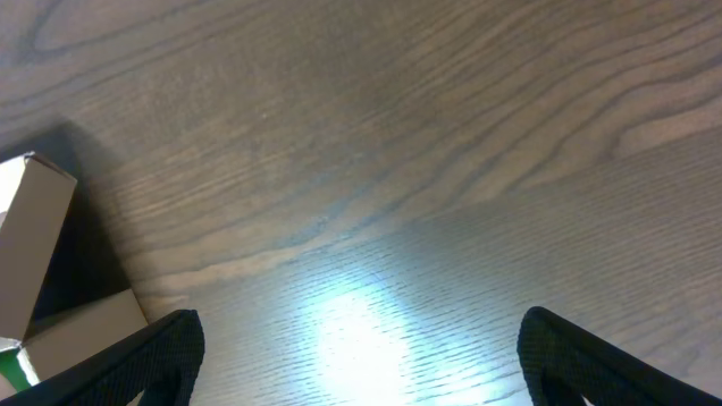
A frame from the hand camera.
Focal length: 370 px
[request] For this image, is the spot at pixel (312, 362) less than 60 centimeters away from the camera? Return a boolean.
[reply] true
[request] Find the difference in distance from the camera, the spot at pixel (103, 237) versus the spot at pixel (458, 27). (Unit: cm)
[reply] ~7.1 centimeters
[request] Not the pixel distance, the real one: how far is the spot at pixel (383, 219) from the spot at pixel (458, 27)? (Unit: cm)
[reply] ~15.0 centimeters
[request] Please compute the straight-line distance between the spot at pixel (660, 199) and the spot at pixel (384, 85). (Unit: cm)
[reply] ~21.4 centimeters
[request] Work out which of the spot at pixel (108, 174) and the spot at pixel (660, 199) is closer to the camera.
[reply] the spot at pixel (660, 199)
[request] Length of the straight line joining the spot at pixel (108, 174) and the spot at pixel (312, 362)? (Unit: cm)
[reply] ~24.3 centimeters
[request] Compute the depth of the spot at pixel (383, 219) in camera coordinates. (Unit: cm)
[reply] ~29.2 centimeters
